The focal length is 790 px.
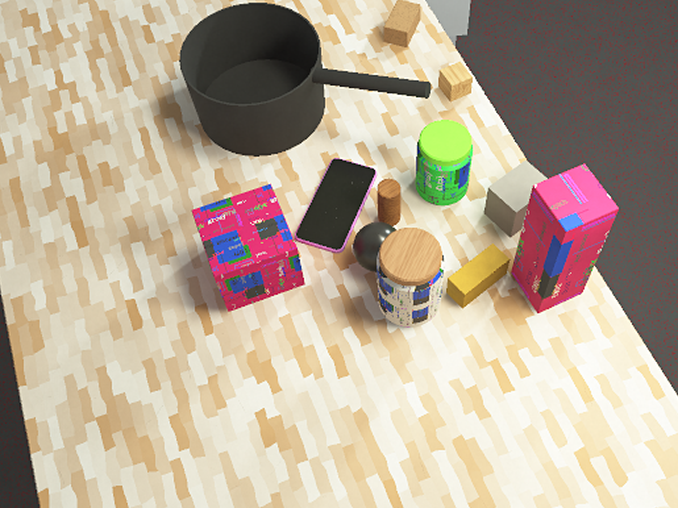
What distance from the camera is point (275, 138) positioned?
1.138m

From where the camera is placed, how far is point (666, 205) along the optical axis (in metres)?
2.094

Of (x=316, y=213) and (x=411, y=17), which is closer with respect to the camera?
(x=316, y=213)

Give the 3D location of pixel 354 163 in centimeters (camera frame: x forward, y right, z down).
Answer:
(114.0, 2.3, -13.1)

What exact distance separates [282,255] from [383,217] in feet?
0.566

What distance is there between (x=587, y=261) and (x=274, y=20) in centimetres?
59.3

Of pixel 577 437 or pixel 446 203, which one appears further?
pixel 446 203

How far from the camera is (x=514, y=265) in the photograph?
102.0 centimetres

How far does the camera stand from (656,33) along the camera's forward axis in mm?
2418

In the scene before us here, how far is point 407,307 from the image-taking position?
957 millimetres

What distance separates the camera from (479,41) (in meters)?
2.445

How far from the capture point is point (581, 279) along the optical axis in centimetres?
97.5

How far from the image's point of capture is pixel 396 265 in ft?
3.011

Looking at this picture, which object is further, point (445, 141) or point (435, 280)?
point (445, 141)

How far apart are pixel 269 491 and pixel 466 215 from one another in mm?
454

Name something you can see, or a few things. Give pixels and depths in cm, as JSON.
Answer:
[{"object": "phone", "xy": [336, 205], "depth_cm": 110.5}, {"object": "block", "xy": [454, 82], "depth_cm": 117.0}, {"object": "box", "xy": [402, 23], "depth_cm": 124.4}, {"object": "cylinder", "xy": [389, 202], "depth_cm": 103.7}]

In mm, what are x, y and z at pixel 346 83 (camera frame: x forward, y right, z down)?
(1076, 11, -233)

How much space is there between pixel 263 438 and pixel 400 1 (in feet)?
2.398
